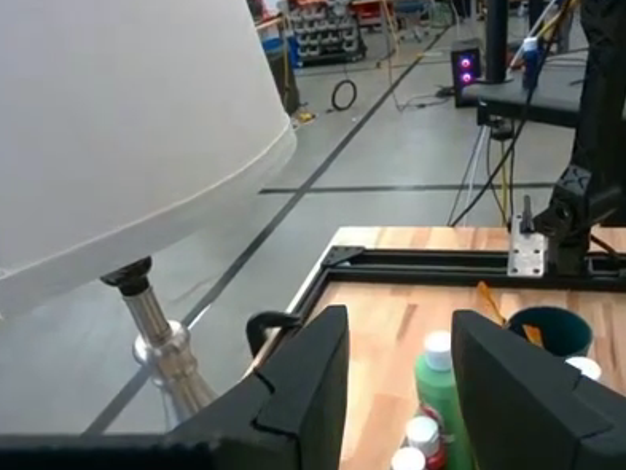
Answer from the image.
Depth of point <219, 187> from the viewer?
about 243 millimeters
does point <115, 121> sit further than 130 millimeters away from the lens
yes
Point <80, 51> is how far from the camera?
about 204 millimeters
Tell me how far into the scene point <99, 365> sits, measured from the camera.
about 2189 millimeters
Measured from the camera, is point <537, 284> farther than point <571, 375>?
yes
